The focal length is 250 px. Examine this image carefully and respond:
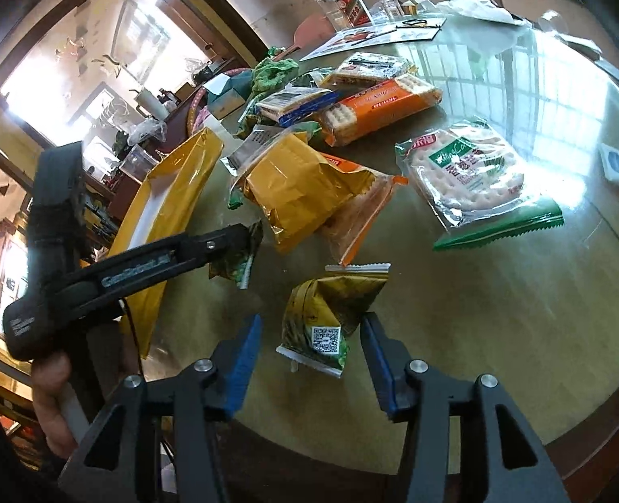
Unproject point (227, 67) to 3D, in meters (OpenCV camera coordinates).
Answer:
(-0.552, -1.245, 1.261)

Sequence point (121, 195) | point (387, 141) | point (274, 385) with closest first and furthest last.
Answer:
1. point (274, 385)
2. point (387, 141)
3. point (121, 195)

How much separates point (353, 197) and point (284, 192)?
41 mm

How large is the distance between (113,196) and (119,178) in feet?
0.351

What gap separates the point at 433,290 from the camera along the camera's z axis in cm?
14.2

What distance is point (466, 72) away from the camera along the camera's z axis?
7.89 inches

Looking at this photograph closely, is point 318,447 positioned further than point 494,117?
No

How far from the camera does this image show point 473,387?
0.209ft

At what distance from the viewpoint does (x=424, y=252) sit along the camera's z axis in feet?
0.514

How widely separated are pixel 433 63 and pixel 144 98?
58.23 inches

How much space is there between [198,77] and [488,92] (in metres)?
1.613

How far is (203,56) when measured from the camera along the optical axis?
125.4cm

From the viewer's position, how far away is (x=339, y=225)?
0.475ft

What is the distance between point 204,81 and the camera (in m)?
1.183

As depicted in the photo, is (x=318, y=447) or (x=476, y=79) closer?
(x=318, y=447)

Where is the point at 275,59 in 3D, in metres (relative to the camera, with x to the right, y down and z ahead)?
(-0.104, -0.602, 0.598)

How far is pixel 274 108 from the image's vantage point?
0.225 m

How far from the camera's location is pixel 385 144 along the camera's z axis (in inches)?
8.56

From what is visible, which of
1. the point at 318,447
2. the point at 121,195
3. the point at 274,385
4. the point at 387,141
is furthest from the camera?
the point at 121,195

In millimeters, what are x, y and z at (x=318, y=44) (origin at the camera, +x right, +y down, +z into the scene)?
(24, -572, 507)

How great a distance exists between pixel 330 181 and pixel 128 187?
1.374m

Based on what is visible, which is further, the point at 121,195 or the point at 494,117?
the point at 121,195

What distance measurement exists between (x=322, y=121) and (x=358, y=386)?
8.61 inches
